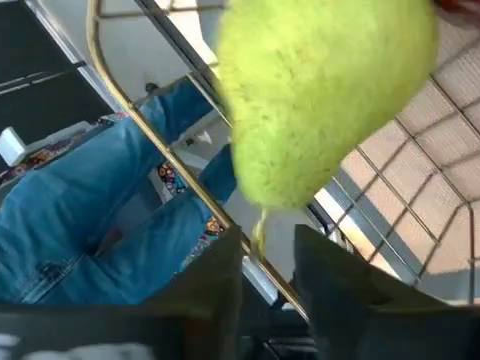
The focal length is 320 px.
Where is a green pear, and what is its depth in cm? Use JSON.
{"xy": [326, 60], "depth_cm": 8.4}
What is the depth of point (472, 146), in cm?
17.4
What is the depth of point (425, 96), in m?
0.176
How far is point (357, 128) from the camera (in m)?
0.093
